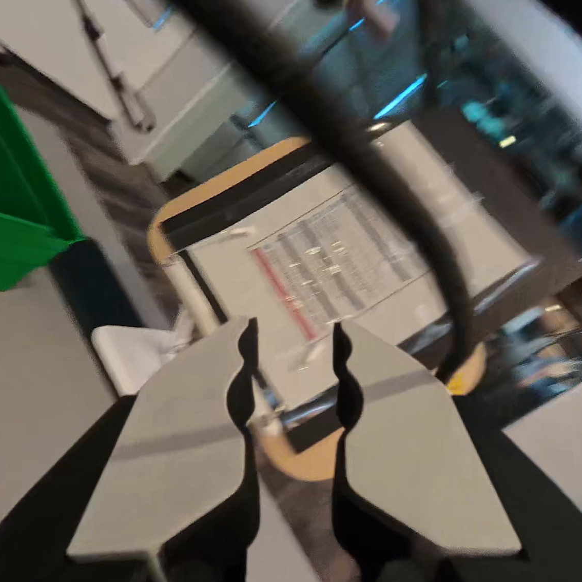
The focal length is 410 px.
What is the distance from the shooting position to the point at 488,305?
15.88 inches

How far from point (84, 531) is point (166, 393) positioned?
0.04m

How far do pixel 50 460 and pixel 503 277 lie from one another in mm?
445

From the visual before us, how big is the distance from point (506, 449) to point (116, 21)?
3.59 meters

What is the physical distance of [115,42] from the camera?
308.6cm

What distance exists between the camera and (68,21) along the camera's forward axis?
2.83m

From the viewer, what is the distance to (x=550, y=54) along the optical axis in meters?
2.58

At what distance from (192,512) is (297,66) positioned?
6.6 centimetres

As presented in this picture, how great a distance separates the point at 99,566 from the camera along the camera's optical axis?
57 mm

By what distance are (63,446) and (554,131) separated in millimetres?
4105

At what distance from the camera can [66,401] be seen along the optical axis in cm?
38.6

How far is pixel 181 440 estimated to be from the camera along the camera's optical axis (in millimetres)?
80

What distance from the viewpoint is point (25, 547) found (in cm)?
5.9

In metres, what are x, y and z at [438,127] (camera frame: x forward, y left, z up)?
(0.552, -0.187, 0.198)

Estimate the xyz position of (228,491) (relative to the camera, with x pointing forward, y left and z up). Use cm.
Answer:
(6.8, 1.1, -3.6)

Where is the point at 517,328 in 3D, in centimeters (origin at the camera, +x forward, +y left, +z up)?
(390.2, -218.0, -40.5)

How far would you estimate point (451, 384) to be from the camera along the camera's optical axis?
0.39m
